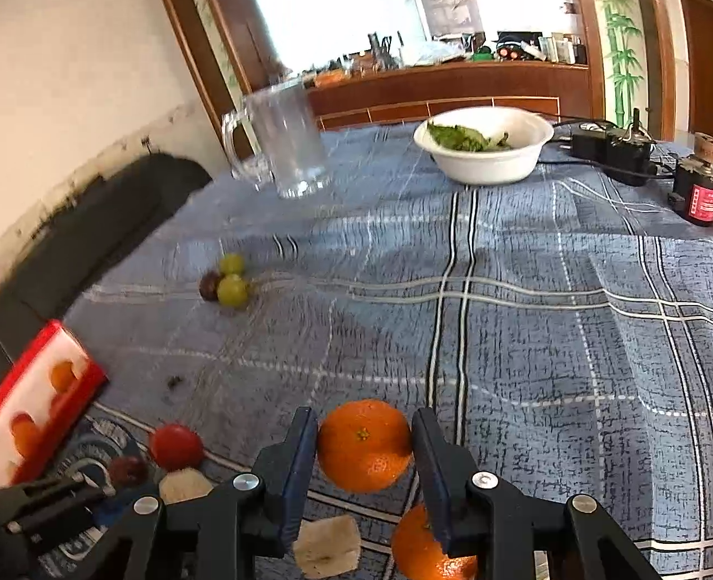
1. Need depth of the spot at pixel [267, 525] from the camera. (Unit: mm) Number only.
60
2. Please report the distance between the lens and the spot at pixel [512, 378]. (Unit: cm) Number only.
15.2
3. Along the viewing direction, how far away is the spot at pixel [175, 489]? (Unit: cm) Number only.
12.6
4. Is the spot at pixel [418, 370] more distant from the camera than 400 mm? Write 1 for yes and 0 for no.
0
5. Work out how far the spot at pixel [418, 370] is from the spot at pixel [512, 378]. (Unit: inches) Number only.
1.9
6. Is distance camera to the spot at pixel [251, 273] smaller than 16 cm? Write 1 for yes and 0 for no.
0
